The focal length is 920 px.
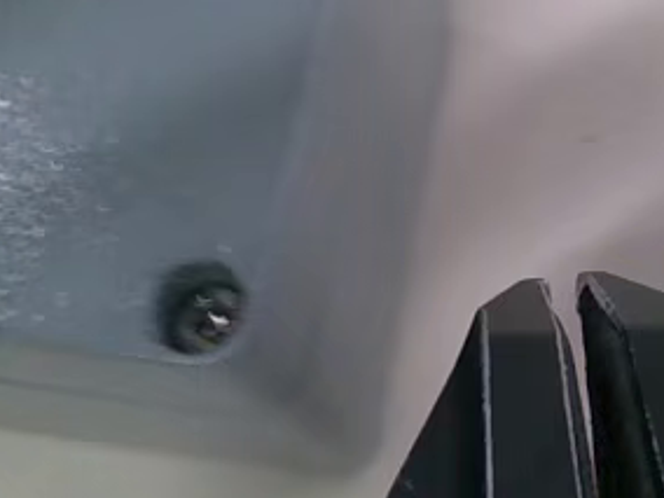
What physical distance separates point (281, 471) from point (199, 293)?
50mm

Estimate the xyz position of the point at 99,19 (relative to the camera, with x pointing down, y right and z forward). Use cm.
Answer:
(-2.1, -2.1, 8.9)

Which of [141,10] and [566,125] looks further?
[566,125]

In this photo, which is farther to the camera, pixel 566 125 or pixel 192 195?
pixel 566 125

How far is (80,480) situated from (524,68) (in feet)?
0.28

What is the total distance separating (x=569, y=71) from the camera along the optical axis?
13.4 cm

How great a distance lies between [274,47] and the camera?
8.5 cm

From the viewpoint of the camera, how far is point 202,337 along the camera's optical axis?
0.252 feet

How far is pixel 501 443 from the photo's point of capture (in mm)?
69

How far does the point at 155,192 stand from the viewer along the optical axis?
82 millimetres

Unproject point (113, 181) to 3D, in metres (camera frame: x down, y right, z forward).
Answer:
(-0.006, -0.018, 0.083)

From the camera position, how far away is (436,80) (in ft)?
0.42

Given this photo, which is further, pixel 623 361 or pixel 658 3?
pixel 658 3

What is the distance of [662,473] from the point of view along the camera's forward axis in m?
0.06

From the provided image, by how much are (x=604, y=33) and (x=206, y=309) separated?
86 mm

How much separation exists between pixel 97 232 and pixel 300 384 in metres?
0.02

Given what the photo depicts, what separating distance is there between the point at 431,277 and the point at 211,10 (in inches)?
2.08

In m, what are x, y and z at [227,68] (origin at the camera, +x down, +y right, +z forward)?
(-0.016, -0.009, 0.085)

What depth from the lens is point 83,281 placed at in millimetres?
79

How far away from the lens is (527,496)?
0.06 m
